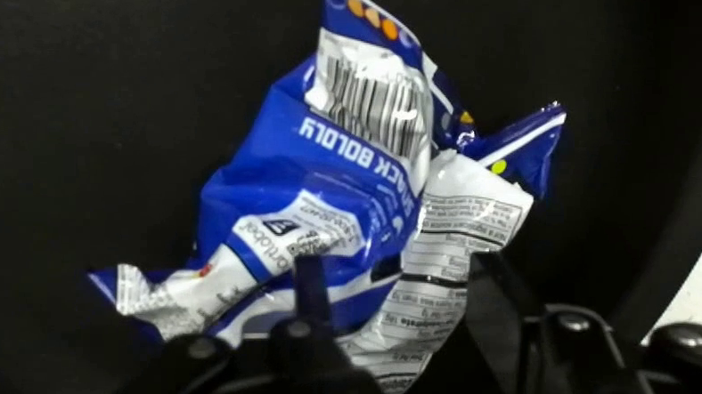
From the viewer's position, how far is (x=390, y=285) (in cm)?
18.7

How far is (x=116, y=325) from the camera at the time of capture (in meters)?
0.223

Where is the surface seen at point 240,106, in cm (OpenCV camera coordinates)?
(-3.6, -2.9, 20.9)

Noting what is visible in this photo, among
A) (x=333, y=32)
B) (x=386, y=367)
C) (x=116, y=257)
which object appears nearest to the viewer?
(x=333, y=32)

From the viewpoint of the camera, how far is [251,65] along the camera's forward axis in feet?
0.674

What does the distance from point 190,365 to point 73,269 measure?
0.121 meters

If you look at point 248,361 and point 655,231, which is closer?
point 248,361

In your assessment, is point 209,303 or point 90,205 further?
point 90,205

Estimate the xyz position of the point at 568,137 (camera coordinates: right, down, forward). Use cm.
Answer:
(7.6, -2.1, 24.0)

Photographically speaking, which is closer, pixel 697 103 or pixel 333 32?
pixel 333 32

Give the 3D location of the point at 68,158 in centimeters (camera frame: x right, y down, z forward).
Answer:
(-9.0, -1.2, 19.9)

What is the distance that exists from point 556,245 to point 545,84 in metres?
0.059

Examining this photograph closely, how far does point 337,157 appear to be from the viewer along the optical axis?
17.9 cm

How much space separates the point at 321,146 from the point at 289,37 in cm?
4.6

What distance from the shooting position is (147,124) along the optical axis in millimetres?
203

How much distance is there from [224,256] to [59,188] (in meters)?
0.065

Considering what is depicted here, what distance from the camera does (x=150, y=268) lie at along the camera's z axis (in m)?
0.219

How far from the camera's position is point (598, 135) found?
237mm

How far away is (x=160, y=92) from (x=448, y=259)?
0.101m

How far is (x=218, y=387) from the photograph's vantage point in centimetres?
11.2

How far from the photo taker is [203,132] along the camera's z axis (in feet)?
0.685

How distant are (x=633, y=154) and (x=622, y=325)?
5.7 centimetres

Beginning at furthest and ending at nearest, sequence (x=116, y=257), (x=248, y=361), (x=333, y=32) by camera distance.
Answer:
(x=116, y=257) > (x=333, y=32) > (x=248, y=361)
